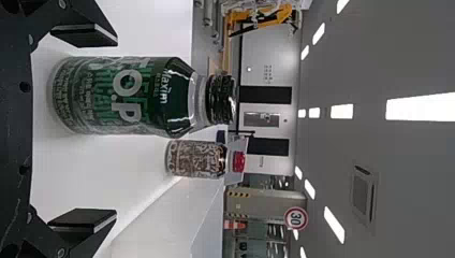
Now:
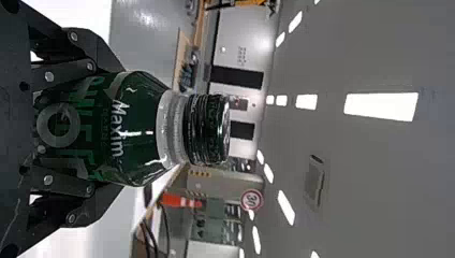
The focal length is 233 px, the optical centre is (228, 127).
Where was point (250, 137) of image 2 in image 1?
[285, 153]
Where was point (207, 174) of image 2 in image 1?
[246, 195]
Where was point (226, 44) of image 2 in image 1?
[252, 64]
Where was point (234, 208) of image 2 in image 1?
[276, 228]
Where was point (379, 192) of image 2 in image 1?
[442, 202]
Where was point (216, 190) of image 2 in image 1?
[256, 210]
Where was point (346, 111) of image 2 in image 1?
[388, 117]
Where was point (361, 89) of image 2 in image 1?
[401, 94]
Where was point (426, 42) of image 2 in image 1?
out of view
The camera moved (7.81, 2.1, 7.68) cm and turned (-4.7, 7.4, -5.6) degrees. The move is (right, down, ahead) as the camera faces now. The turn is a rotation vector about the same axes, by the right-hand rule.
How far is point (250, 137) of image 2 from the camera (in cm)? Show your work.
Same point in image 1: (285, 153)
Lens distortion: small
Corrected for the turn = (285, 153) rotated by (4.7, -7.4, 5.6) degrees = (252, 137)
Parallax in x = 252 - 250 = 2 px, too small to triangulate
Depth ≈ 747.7 cm
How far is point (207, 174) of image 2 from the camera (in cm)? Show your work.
Same point in image 1: (246, 195)
Lens distortion: small
Corrected for the turn = (246, 195) rotated by (4.7, -7.4, 5.6) degrees = (210, 175)
Parallax in x = 210 - 207 = 3 px, too small to triangulate
Depth ≈ 643.7 cm
